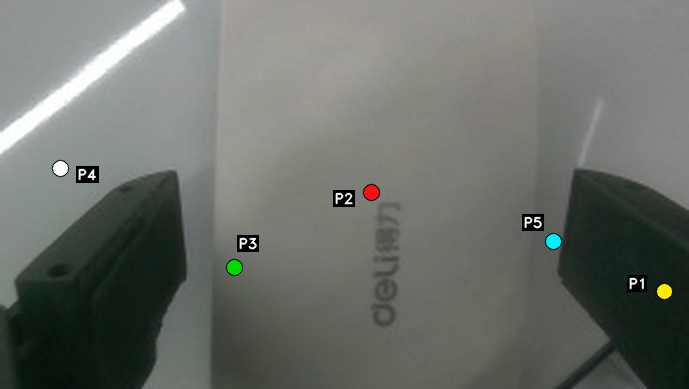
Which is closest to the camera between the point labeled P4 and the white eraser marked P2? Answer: the white eraser marked P2
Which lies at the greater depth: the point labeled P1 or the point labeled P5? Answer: the point labeled P5
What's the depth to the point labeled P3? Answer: 3 inches
